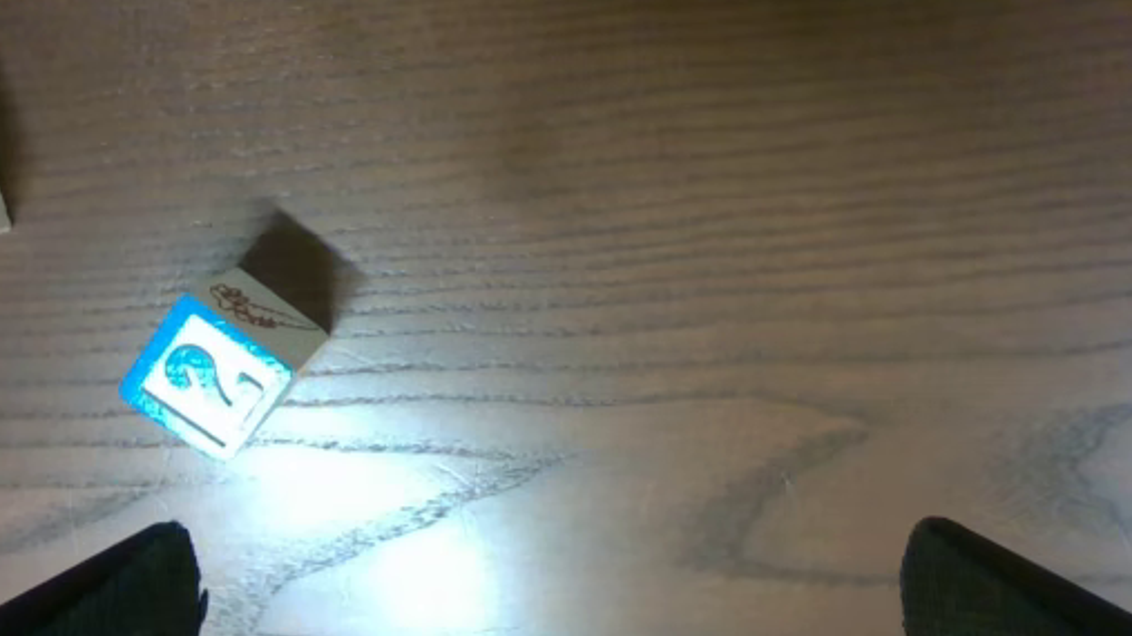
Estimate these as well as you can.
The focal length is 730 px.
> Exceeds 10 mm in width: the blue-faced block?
yep
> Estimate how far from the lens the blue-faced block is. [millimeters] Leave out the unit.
157
